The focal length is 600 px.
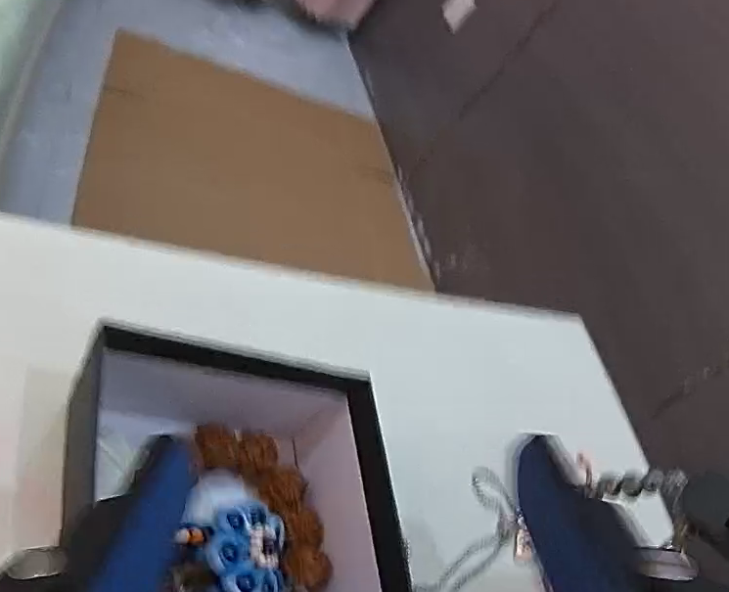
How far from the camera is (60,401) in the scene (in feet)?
0.68

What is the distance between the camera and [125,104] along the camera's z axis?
100.8 cm

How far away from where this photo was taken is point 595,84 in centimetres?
92.4

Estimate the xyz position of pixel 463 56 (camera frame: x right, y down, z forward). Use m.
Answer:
(0.219, -0.524, 1.237)

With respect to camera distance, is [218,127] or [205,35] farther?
[205,35]

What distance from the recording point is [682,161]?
76.8 centimetres

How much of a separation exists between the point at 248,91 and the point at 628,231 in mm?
844

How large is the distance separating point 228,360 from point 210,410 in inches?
1.11

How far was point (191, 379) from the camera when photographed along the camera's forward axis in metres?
0.20

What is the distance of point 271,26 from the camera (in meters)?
1.51

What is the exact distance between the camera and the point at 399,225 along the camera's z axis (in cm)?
124.8

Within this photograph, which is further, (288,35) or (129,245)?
(288,35)

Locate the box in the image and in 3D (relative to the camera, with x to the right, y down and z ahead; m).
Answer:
[388,545], at (0.009, 0.084, 0.192)

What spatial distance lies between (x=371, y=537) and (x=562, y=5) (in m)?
1.10

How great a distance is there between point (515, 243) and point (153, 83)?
0.76 metres

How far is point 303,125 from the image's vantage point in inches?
50.71

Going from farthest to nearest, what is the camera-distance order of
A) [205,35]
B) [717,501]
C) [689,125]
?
[205,35]
[689,125]
[717,501]

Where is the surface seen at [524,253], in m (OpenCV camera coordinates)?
(0.273, -0.071, 1.000)
